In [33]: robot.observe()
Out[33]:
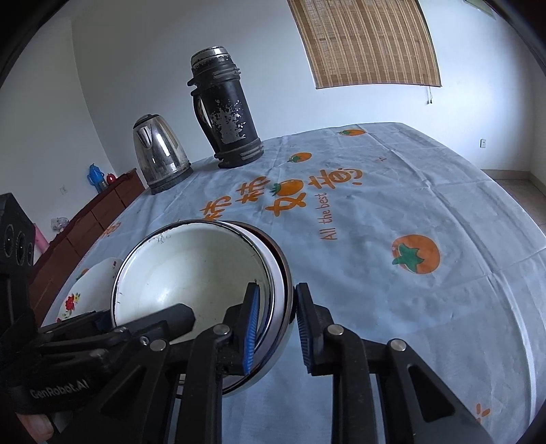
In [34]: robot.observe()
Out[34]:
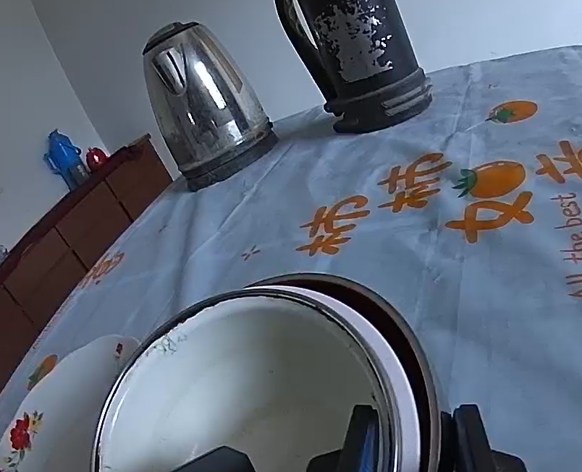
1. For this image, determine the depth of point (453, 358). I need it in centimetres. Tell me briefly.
Roughly 19.2 centimetres.
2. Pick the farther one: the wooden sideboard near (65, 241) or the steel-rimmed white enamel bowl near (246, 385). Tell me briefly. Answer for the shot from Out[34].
The wooden sideboard is the more distant one.
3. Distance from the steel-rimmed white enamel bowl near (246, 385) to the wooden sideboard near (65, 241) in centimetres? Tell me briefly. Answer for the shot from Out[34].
I'd say 216.0 centimetres.
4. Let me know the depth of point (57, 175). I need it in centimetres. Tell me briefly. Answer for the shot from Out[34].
245.4 centimetres or so.
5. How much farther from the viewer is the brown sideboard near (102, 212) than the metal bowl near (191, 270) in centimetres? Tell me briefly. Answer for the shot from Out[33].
That's about 143.3 centimetres.
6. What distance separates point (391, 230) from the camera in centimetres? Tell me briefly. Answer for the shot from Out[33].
I'd say 20.3 centimetres.
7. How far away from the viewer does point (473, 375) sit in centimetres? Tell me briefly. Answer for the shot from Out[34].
Point (473, 375) sits about 17.8 centimetres away.
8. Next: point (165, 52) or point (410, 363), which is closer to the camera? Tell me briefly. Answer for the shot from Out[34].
Point (410, 363), by the look of it.
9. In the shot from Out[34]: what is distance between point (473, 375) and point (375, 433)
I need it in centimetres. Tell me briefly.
~10.0 centimetres
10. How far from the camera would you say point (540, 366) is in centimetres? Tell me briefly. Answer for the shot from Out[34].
Roughly 16.3 centimetres from the viewpoint.
